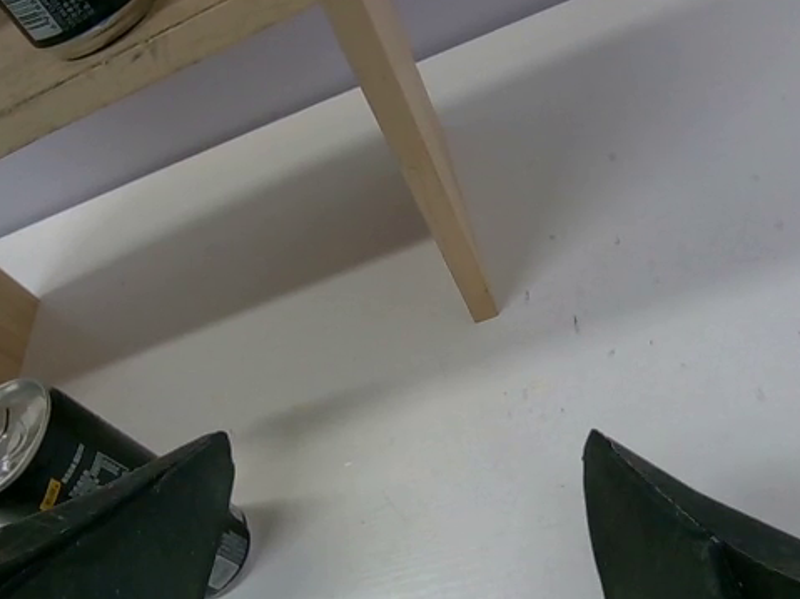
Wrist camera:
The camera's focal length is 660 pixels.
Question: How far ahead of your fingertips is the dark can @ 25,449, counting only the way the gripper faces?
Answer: Approximately 5.2cm.

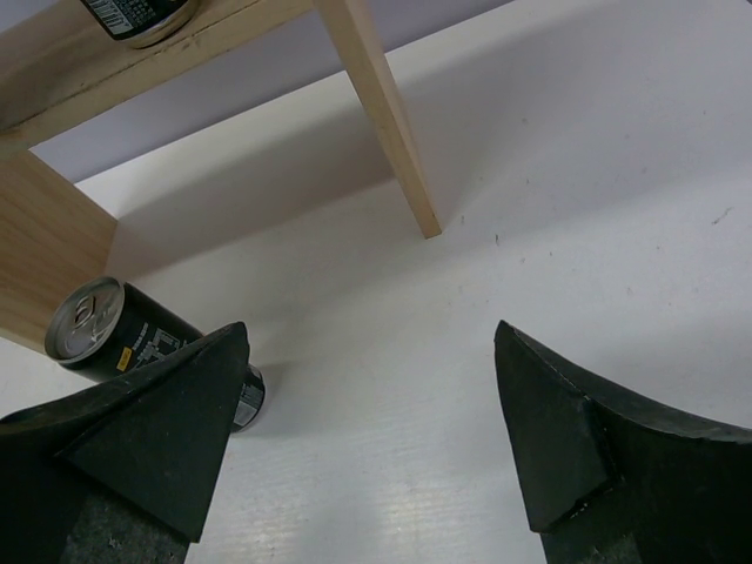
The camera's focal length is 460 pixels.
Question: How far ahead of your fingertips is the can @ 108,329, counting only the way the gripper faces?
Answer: Approximately 5.2cm.

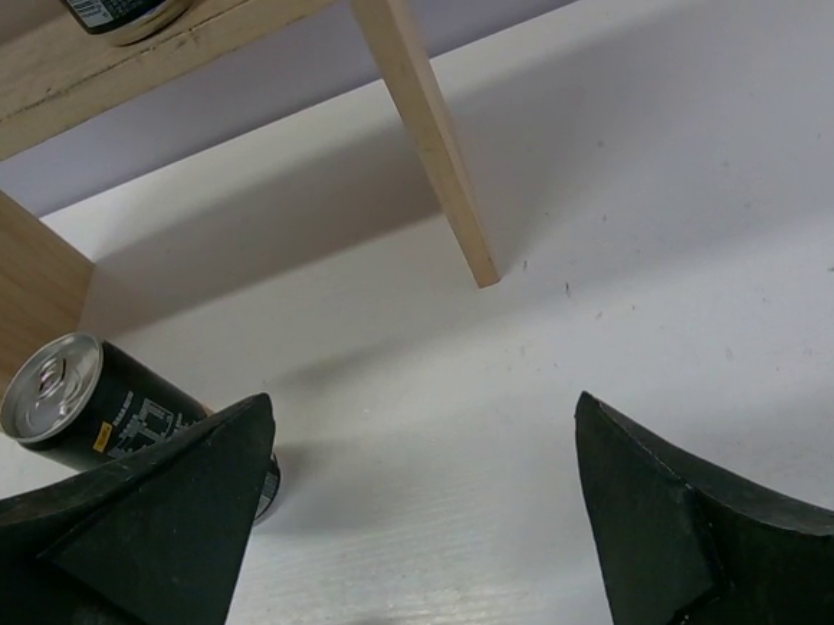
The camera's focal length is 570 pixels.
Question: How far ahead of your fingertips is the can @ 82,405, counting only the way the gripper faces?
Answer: Approximately 4.7cm.

